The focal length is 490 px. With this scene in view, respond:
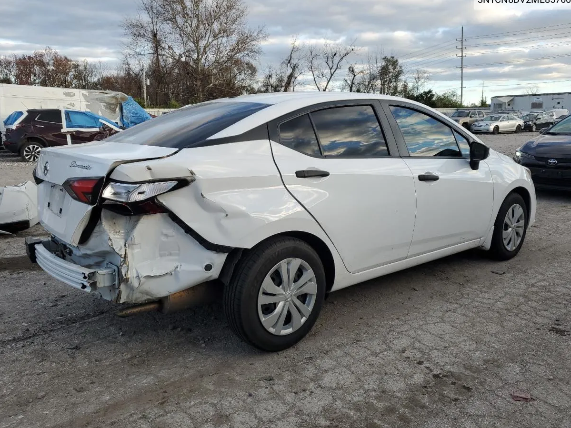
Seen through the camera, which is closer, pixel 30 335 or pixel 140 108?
pixel 30 335

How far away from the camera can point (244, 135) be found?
9.93 ft

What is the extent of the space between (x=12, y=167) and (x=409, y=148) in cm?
1386

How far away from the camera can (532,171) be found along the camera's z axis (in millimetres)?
8419

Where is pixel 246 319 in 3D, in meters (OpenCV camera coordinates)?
(-0.23, 0.63, 2.90)

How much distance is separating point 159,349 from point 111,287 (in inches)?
28.0

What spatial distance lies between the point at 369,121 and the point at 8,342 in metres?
3.01

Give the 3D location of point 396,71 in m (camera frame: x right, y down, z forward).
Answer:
(10.15, -13.03, 44.91)

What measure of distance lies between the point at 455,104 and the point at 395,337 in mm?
66053

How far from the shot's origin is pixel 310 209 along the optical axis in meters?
3.12

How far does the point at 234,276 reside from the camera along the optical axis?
9.47 ft

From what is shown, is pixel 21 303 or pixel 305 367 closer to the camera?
pixel 305 367

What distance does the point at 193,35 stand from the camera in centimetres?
4026

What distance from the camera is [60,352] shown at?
319cm

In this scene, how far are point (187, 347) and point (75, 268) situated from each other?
92 cm

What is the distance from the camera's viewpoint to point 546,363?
3029 mm

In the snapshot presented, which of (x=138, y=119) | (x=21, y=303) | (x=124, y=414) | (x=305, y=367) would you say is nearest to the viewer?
(x=124, y=414)

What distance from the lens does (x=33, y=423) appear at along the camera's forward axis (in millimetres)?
2448

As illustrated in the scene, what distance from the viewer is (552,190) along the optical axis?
9334mm

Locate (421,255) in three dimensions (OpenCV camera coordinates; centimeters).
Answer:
(111, 34, 400)

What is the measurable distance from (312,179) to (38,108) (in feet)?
58.4

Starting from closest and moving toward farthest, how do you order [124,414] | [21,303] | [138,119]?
1. [124,414]
2. [21,303]
3. [138,119]

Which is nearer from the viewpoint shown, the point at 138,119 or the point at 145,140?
the point at 145,140
